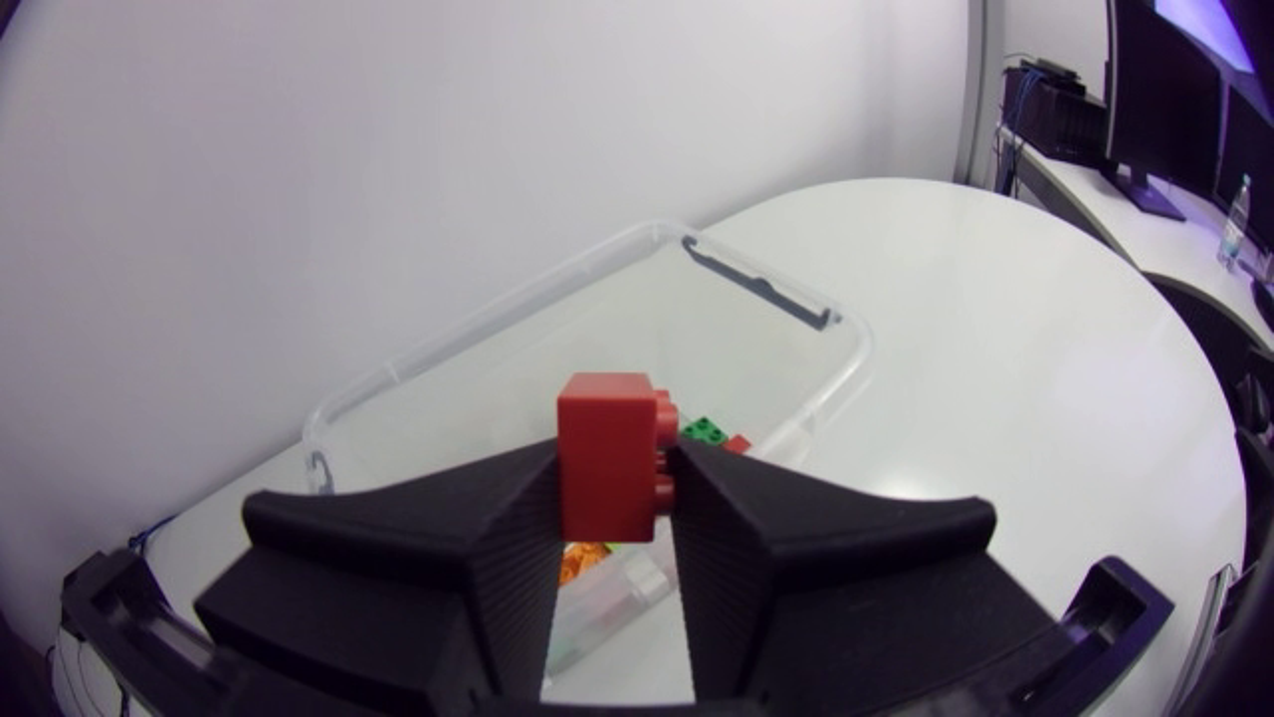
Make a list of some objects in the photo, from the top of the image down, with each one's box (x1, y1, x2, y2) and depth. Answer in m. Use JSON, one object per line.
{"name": "clear plastic container", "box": [303, 221, 872, 673], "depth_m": 0.305}
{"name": "orange toy brick", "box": [557, 372, 677, 542], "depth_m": 0.085}
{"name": "green toy brick", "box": [681, 416, 729, 446], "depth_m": 0.355}

